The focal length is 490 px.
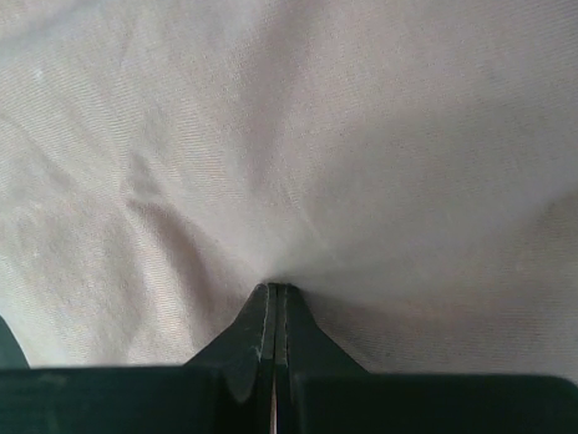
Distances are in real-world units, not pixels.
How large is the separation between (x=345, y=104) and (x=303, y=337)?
0.186 feet

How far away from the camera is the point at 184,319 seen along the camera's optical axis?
0.488 feet

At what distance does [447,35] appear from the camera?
11.0cm

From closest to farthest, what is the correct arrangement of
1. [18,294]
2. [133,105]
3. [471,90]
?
[471,90] → [133,105] → [18,294]

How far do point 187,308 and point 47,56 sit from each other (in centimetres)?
8.3

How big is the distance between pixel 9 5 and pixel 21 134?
0.122 ft

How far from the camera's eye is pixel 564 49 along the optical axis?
4.18 inches

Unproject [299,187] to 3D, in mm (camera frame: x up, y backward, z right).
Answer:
(7, -126, 3)

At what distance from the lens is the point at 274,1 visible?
117 millimetres

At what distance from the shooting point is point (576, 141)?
0.360 feet

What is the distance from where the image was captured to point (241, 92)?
0.12m

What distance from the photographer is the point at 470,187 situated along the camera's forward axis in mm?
117

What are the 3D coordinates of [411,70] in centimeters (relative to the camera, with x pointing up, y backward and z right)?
(3.4, -11.4, 2.8)

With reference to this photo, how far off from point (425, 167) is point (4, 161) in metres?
0.13

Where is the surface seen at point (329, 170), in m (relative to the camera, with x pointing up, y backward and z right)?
(0.012, -0.123, 0.010)

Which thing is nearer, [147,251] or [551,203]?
[551,203]

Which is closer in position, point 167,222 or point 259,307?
point 259,307

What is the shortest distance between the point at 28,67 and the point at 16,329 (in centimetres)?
9.5

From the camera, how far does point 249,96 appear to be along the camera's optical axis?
12.4 cm

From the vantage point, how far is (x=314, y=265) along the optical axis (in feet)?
0.44

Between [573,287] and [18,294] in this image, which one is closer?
[573,287]

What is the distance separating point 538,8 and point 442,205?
0.05 meters

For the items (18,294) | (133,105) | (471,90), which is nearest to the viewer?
(471,90)
